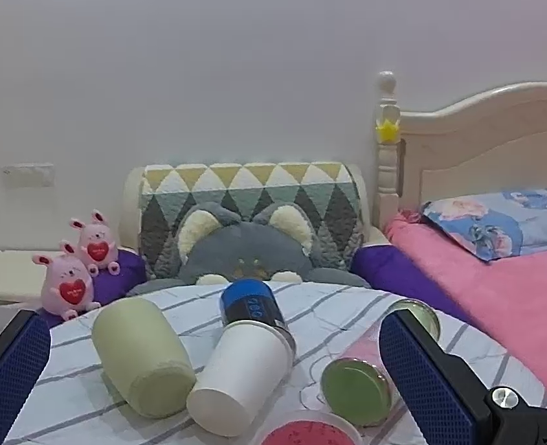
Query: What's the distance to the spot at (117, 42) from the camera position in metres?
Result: 1.153 m
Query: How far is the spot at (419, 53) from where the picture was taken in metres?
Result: 1.252 m
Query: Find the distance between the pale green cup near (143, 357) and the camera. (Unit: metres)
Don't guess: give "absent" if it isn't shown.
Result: 0.298 m
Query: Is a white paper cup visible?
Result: Yes
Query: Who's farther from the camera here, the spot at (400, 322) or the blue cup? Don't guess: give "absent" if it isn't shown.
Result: The blue cup
